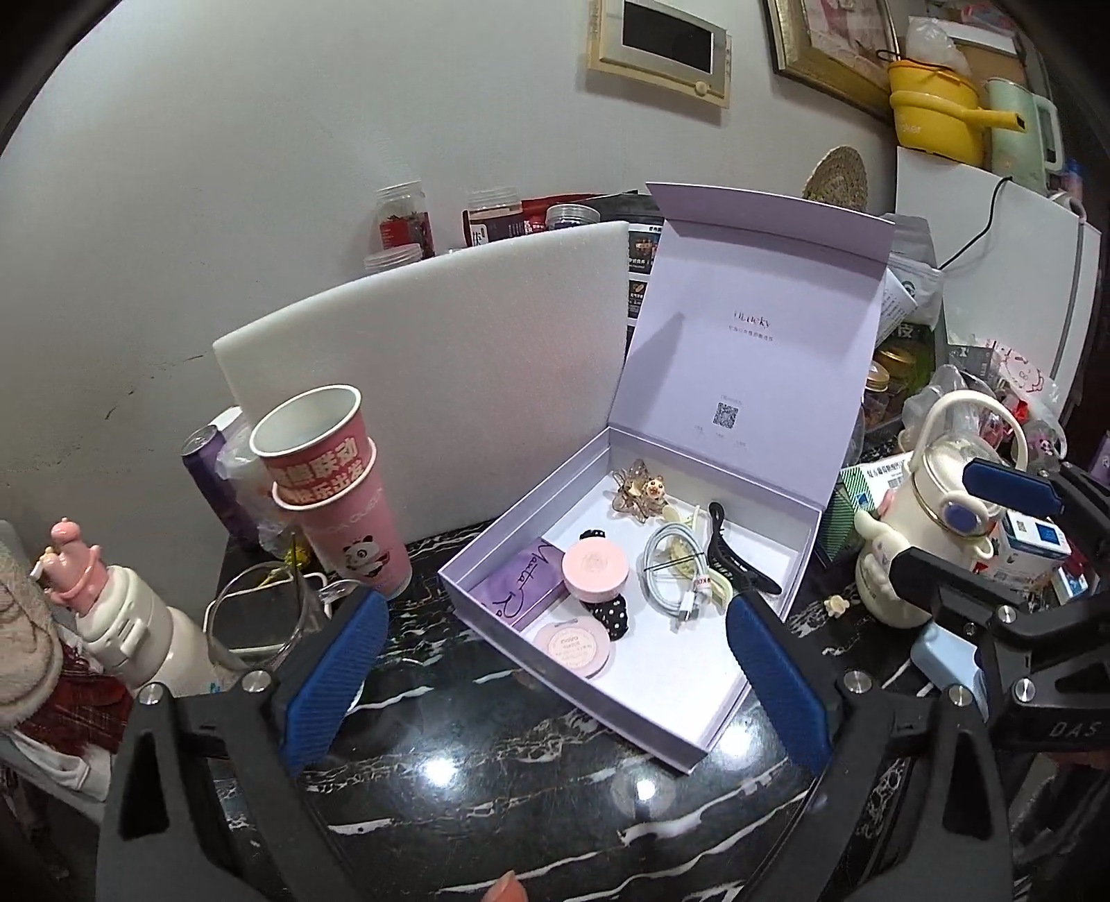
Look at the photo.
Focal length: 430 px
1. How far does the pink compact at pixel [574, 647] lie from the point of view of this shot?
28.7 cm.
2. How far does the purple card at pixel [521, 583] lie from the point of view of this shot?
32.8 cm.
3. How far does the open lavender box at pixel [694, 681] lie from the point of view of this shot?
26.7 cm.
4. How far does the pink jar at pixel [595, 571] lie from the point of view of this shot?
30.4 cm.
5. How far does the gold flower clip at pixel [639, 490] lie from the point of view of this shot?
39.4 cm.
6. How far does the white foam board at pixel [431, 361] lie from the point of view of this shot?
30.7 cm.
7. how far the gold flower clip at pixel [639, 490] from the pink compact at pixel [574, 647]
16.6 cm.
